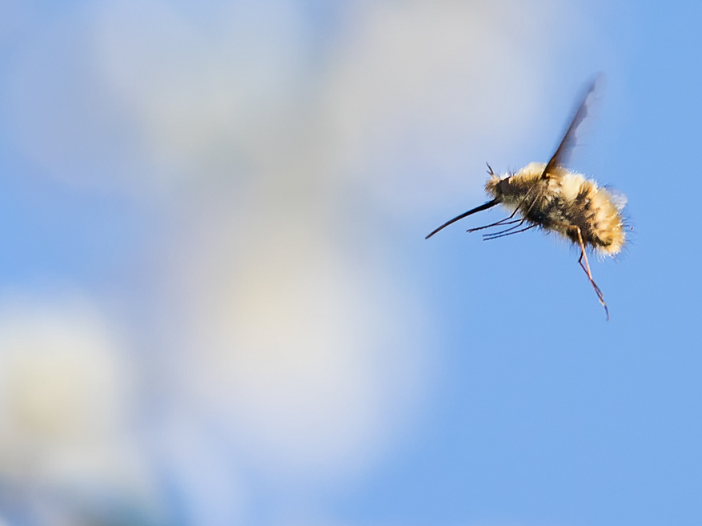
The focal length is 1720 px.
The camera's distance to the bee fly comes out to 13 cm.
